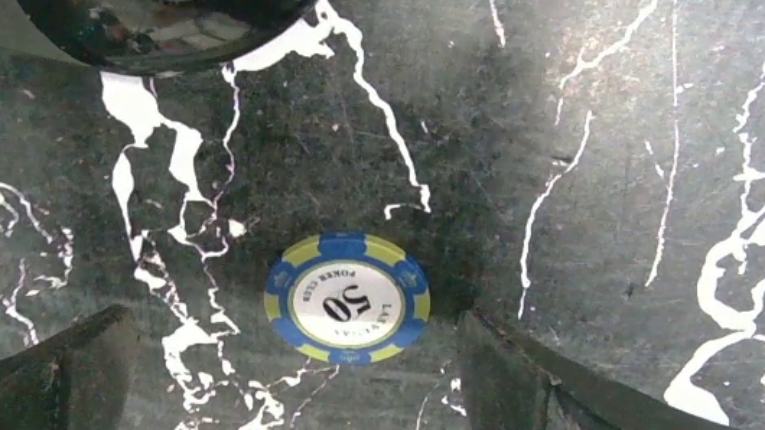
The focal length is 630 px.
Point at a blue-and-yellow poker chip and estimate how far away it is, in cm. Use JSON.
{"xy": [348, 295], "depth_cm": 14.9}
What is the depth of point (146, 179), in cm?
13.8
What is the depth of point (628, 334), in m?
0.153
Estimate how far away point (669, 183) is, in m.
0.128
